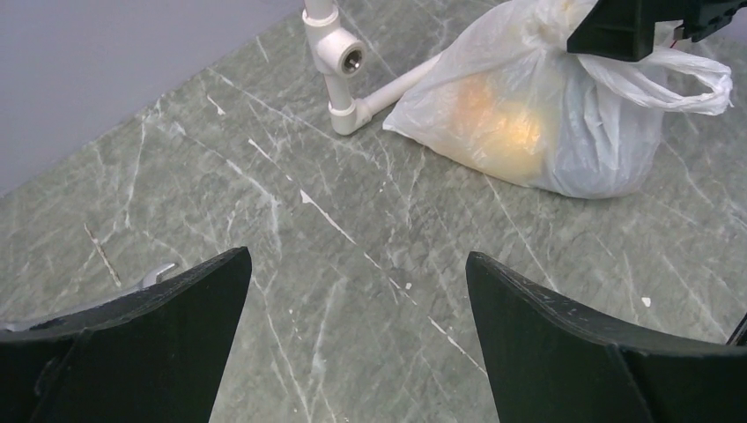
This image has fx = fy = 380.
<question>Lateral offset, tool tip to the yellow-orange glow at pixel column 493, row 119?</question>
<answer>My estimate is 13.7 centimeters right.</answer>
<question>Along the tool's pointing axis, how far past the tip is the yellow-orange glow at pixel column 493, row 119?</question>
<answer>Roughly 26.6 centimeters ahead of the tips.</answer>
